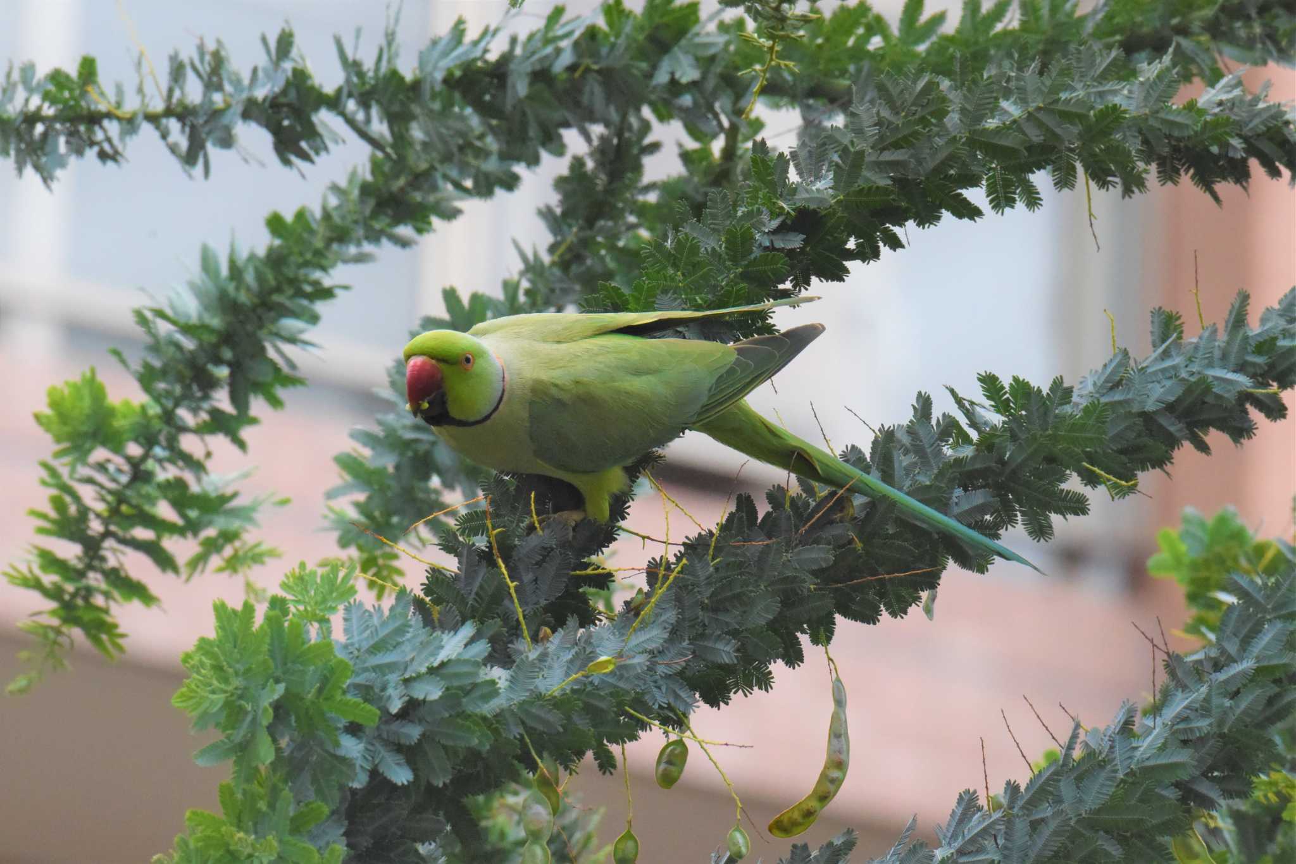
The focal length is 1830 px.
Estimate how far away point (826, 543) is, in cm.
90.2
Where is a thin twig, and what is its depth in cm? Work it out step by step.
Position in the image: (505, 578)
Endpoints: (486, 496), (530, 649)
Size in pixels = sqrt((530 - 486)**2 + (649 - 496)**2) = 159 px
Real size ~ 7.3 cm
Distance = focal length * real size / size in pixels = 1830 * 7.3 / 159 = 84.0 cm
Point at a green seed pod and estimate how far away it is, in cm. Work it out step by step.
Position in the image: (826, 775)
Endpoints: (795, 835), (845, 685)
Size in pixels = sqrt((845 - 795)**2 + (835 - 685)**2) = 158 px
Real size ~ 7.8 cm
Distance = focal length * real size / size in pixels = 1830 * 7.8 / 158 = 90.3 cm
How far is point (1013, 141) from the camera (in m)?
0.93
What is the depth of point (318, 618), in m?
0.79
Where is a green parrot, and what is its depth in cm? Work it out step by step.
Position in the image: (623, 400)
Endpoints: (405, 359), (1032, 566)
Size in pixels = sqrt((1032 - 405)**2 + (566 - 359)**2) = 660 px
Real size ~ 34.4 cm
Distance = focal length * real size / size in pixels = 1830 * 34.4 / 660 = 95.4 cm
